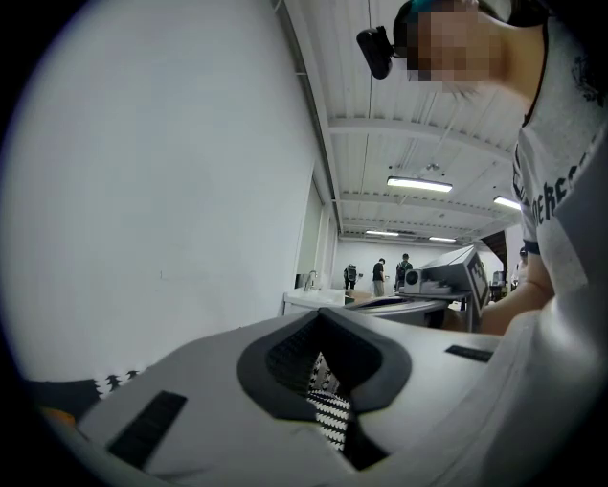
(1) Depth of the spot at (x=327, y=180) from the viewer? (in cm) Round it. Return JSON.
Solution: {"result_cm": 251}
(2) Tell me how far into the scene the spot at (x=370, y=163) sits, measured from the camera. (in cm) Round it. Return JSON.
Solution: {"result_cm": 208}
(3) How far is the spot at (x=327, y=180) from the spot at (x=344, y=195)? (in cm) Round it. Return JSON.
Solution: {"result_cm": 78}
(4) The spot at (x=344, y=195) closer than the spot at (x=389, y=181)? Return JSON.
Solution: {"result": false}
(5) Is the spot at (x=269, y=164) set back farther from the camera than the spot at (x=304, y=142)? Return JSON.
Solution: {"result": false}
